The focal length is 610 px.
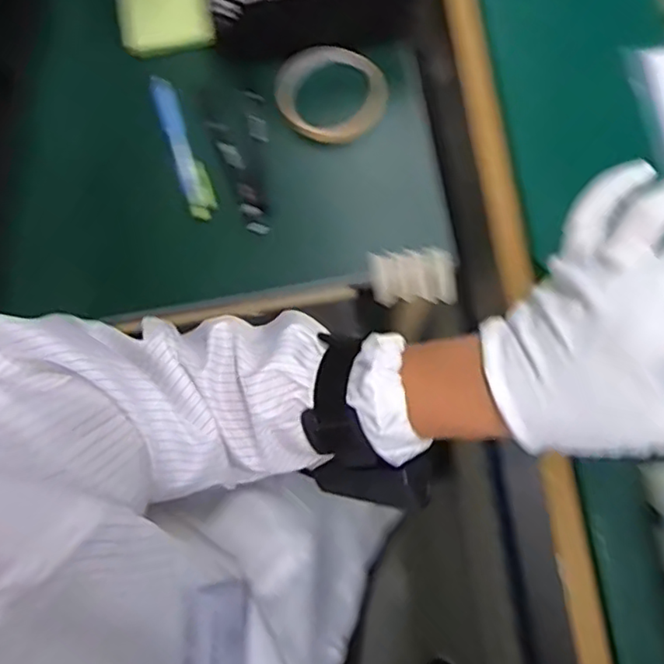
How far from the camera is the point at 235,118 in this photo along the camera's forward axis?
0.536 metres

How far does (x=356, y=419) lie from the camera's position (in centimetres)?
32.1

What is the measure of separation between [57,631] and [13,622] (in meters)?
0.021

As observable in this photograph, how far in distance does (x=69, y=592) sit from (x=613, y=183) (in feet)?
0.988

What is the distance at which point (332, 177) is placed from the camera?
1.851ft

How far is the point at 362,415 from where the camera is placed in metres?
0.319

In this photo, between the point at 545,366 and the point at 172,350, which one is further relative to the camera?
the point at 172,350

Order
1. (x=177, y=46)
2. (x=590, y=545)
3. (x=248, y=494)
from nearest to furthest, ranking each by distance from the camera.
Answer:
1. (x=590, y=545)
2. (x=248, y=494)
3. (x=177, y=46)

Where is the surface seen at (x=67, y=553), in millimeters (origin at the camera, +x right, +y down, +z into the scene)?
(-91, 76, 209)

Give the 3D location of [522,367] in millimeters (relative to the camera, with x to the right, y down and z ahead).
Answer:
(91, 17, 293)

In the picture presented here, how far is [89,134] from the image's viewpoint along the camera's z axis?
1.804 feet

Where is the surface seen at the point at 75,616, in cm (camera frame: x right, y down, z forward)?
(-9.1, 10.0, 21.6)

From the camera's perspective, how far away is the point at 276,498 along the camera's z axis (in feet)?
1.607

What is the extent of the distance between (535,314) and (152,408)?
0.656 feet

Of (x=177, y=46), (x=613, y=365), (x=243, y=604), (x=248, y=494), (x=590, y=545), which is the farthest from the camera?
(x=177, y=46)

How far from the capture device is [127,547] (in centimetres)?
24.0

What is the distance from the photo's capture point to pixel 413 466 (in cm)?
35.4

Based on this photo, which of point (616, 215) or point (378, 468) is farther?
point (378, 468)

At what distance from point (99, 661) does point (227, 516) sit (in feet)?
0.740

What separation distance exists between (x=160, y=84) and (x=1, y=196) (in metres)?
0.181

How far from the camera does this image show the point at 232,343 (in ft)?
1.183

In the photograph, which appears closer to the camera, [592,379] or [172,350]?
[592,379]

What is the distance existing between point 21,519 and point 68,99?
457mm
